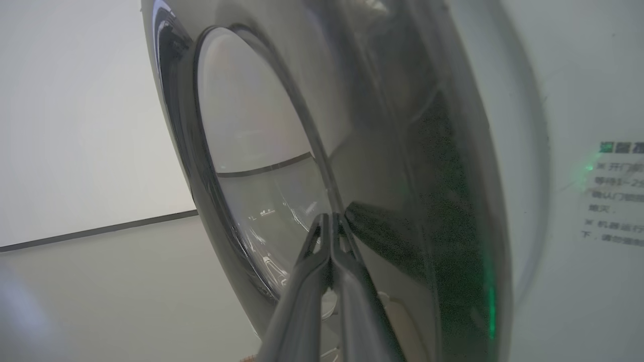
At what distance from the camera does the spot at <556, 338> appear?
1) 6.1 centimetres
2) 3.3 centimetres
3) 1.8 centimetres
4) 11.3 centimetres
4)
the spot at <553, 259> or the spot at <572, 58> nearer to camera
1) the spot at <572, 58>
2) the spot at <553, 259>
1)
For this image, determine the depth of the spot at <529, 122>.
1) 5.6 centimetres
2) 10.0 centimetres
2)
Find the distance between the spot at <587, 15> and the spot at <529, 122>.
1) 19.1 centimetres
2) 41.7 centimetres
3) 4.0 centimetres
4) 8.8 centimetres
3)
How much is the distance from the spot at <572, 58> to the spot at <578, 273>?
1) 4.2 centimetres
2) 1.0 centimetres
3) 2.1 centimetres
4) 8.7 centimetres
4)
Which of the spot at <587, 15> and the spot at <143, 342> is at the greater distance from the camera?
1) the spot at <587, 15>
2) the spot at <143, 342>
2)
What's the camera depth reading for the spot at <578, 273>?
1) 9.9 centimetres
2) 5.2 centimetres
1)
